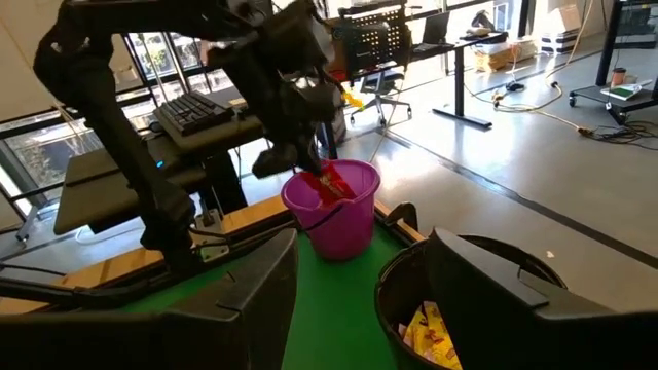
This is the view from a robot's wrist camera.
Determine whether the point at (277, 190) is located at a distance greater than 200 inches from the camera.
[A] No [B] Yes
[A] No
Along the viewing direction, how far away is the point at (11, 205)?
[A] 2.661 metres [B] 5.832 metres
[A] 2.661 metres
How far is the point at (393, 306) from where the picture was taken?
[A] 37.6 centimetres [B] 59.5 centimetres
[A] 37.6 centimetres
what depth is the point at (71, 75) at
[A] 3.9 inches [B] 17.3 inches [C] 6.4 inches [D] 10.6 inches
[B] 17.3 inches
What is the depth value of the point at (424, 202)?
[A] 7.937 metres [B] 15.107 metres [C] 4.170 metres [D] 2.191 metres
[D] 2.191 metres
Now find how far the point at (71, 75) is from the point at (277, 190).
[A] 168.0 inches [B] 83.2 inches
[B] 83.2 inches
